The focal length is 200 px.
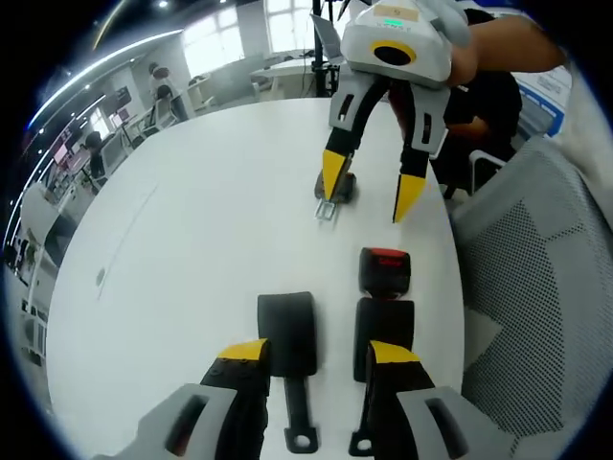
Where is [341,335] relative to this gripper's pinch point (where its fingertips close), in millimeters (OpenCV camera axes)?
(21, 26, 56)

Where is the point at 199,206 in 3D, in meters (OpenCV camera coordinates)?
(-0.174, -0.055, 0.272)

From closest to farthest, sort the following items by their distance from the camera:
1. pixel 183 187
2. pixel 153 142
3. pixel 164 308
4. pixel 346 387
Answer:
pixel 346 387, pixel 164 308, pixel 183 187, pixel 153 142

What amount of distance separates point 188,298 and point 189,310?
14 millimetres

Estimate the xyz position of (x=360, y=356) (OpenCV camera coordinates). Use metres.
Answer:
(0.037, 0.090, 0.141)

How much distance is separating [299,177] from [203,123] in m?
0.464

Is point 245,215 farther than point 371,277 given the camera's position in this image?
Yes

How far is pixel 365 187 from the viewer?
0.270 m

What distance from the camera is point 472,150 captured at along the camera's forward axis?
0.545 meters

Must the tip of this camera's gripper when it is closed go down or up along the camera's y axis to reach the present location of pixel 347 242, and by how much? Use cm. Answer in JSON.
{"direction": "up", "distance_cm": 5.8}

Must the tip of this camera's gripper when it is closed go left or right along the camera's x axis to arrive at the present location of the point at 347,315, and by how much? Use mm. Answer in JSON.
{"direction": "right", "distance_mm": 28}

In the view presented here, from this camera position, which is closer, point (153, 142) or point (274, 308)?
point (274, 308)

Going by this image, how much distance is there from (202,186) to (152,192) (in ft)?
0.479

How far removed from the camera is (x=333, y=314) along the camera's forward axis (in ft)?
0.596

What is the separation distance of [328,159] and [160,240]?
0.870 ft

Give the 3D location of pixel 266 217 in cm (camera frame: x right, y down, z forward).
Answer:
(-5.9, -3.2, 25.0)

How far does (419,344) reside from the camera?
0.158 metres

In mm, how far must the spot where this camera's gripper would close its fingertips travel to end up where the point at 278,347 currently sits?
52

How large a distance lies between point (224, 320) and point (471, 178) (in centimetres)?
84.7

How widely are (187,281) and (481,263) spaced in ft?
1.219

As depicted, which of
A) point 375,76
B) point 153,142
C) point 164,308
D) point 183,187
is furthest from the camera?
point 153,142

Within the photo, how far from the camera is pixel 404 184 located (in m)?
0.155

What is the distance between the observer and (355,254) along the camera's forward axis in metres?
0.215

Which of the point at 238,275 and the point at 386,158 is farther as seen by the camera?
the point at 386,158

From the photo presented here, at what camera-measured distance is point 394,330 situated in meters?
0.144

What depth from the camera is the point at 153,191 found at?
12.40 inches

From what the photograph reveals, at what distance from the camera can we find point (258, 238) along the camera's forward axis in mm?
233
